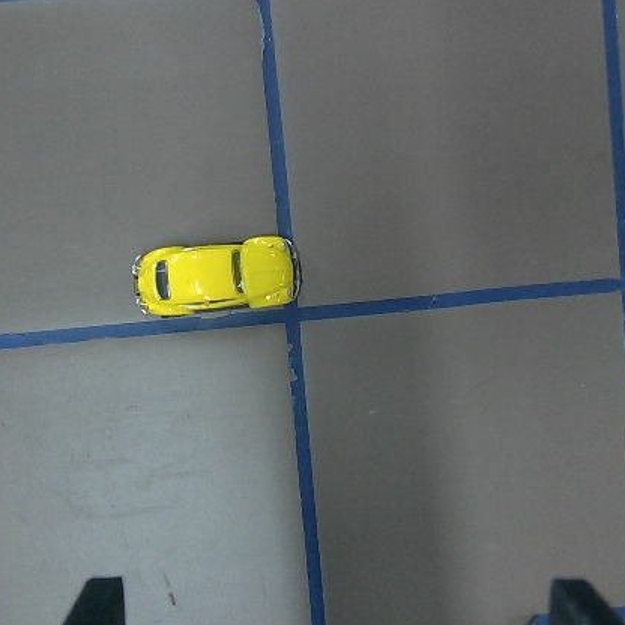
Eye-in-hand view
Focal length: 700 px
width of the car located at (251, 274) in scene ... 4 centimeters
